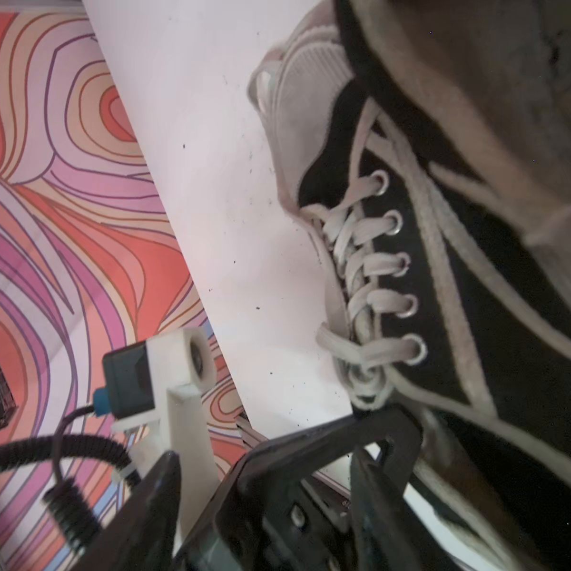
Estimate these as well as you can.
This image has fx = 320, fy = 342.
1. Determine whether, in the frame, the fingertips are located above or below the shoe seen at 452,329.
Below
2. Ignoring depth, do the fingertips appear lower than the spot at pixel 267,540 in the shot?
No
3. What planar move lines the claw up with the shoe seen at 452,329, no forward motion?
Right by 2.2 in / up by 1.3 in
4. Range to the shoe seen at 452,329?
3.8 in
